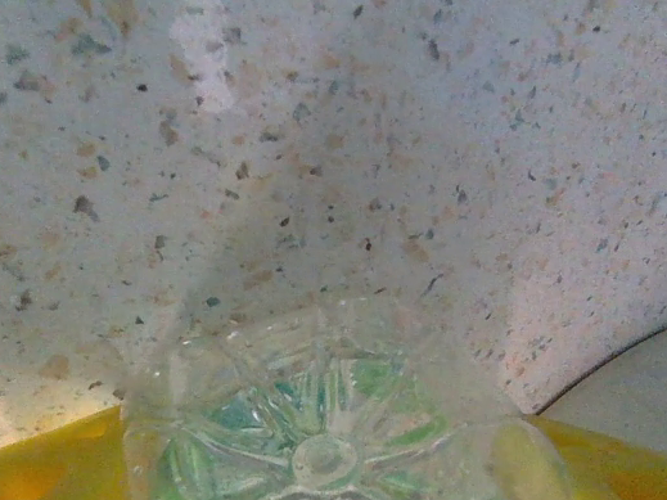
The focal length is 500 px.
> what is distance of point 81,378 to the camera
about 0.083 m
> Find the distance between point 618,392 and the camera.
about 0.148 m
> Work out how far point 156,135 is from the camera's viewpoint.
about 0.072 m
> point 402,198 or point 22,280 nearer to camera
point 22,280
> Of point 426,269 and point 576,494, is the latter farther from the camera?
no
